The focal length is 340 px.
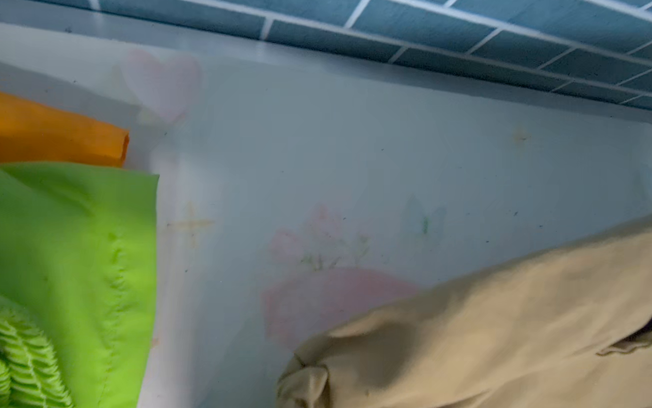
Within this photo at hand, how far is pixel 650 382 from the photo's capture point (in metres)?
0.244

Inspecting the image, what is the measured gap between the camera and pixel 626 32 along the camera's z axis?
0.318 meters

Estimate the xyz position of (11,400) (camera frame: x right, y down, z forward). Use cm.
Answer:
(-12.8, 7.4, 11.8)

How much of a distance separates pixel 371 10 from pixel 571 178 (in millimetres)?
289

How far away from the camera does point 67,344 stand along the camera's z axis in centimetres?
13.9

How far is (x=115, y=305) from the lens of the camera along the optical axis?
0.509 ft

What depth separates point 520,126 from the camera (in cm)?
37.4

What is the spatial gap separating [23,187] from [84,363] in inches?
3.36

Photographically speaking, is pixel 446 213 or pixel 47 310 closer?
pixel 47 310

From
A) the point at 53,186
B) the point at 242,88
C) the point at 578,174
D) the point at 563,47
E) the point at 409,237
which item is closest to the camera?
the point at 53,186

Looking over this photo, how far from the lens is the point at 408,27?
28.6 centimetres

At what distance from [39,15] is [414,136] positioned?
0.282 m

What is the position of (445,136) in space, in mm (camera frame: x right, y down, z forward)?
(107, -56, 328)

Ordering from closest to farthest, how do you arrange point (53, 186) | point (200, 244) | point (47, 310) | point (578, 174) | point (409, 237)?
1. point (47, 310)
2. point (53, 186)
3. point (200, 244)
4. point (409, 237)
5. point (578, 174)

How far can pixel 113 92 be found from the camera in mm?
211

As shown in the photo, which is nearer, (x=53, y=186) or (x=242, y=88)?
(x=53, y=186)

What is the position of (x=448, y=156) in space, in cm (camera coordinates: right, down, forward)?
(11.0, -3.8, 32.5)

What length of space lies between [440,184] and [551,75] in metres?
0.173

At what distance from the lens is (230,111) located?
0.243 m

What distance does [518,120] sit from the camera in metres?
0.375

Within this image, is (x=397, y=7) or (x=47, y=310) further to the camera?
(x=397, y=7)

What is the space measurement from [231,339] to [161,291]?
0.179 feet

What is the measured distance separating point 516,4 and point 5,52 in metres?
0.343
